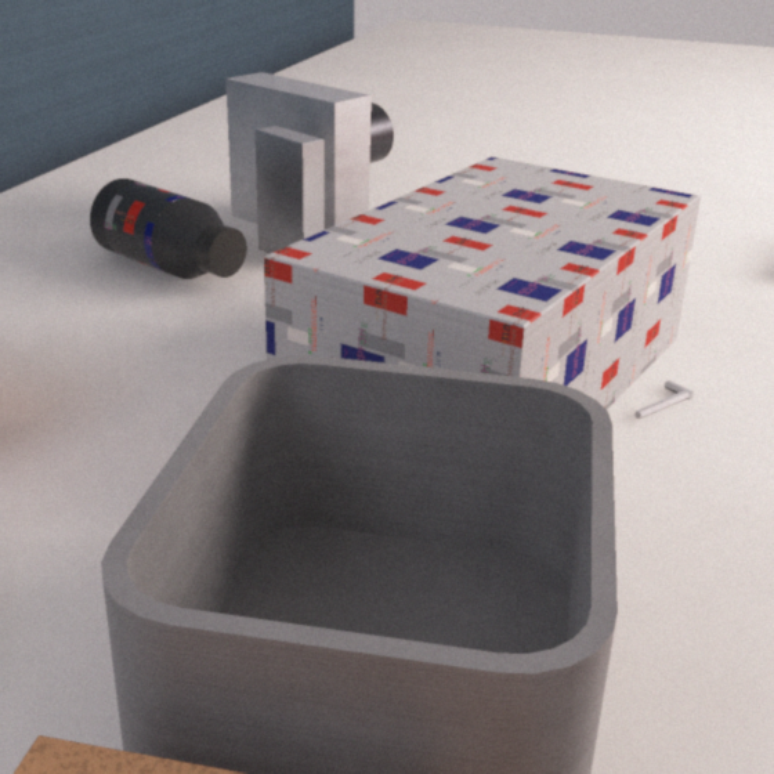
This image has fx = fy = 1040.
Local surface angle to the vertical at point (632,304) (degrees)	0
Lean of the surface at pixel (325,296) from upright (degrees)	0
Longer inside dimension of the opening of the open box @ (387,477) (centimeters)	13.6
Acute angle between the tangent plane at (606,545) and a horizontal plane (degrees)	0
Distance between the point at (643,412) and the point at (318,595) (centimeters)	20.6
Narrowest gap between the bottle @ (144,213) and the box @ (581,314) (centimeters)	11.9
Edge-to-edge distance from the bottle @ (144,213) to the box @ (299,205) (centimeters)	3.7
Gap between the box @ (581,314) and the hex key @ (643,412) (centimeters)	1.3
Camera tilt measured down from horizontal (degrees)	27
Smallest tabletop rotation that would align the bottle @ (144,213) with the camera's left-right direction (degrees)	40
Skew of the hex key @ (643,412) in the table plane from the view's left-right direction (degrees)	37
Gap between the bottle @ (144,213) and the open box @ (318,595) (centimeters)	24.2
